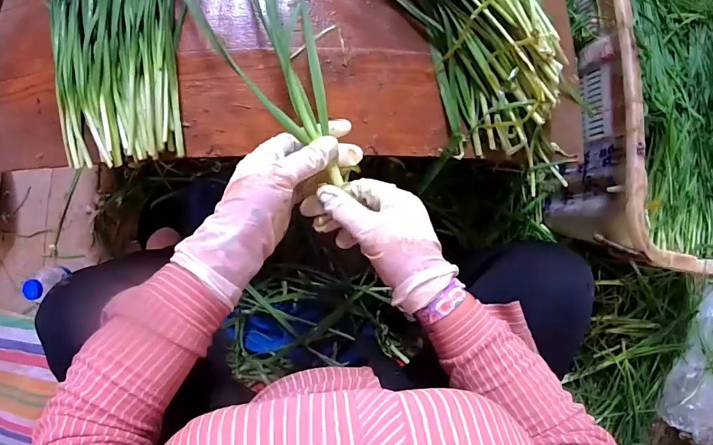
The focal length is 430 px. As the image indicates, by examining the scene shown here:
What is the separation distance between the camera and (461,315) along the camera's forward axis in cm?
32.8

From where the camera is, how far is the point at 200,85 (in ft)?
1.38

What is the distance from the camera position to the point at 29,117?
1.275 ft

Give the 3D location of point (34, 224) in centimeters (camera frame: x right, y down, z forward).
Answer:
(-66.8, 0.1, 70.4)

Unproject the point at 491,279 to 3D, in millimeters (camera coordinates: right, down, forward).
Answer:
(139, 58, 422)

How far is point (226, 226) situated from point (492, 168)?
22.93 inches

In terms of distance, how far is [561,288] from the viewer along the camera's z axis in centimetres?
38.0

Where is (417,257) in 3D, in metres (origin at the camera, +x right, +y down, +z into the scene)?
(0.047, 0.027, 0.329)

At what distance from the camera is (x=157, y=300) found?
0.28 meters

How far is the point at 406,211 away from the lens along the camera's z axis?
0.35m

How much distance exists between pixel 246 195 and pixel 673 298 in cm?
105.6

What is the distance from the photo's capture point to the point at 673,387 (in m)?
0.85

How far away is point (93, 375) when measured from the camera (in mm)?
245

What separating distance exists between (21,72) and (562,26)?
0.70 metres

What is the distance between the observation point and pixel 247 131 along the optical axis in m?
0.43

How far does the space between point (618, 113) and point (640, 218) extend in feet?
0.55
